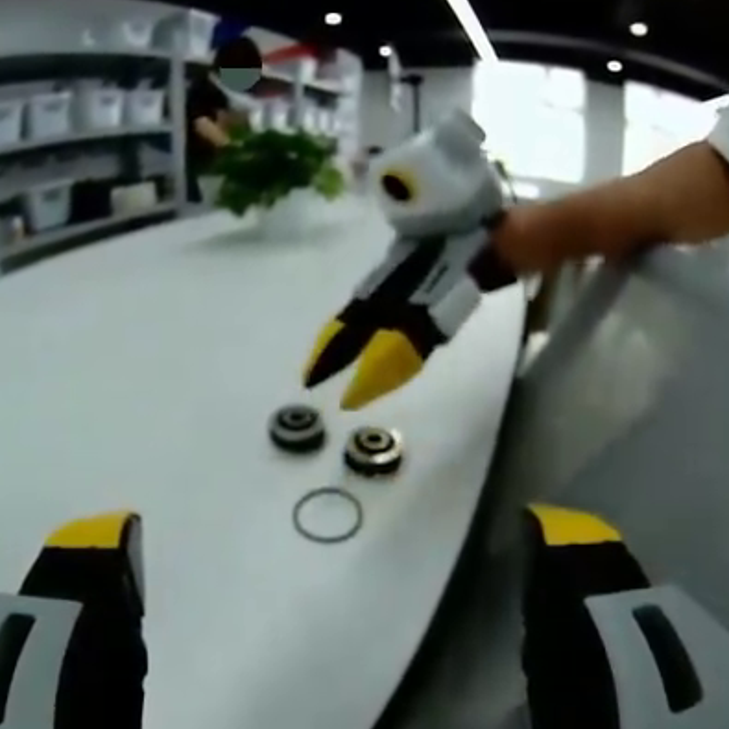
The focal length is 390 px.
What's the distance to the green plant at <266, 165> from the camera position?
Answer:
84.1 centimeters
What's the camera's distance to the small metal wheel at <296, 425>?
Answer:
28.6 centimeters
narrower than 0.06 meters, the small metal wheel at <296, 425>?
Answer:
Yep
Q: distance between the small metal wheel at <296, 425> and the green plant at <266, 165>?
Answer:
72.7 centimeters
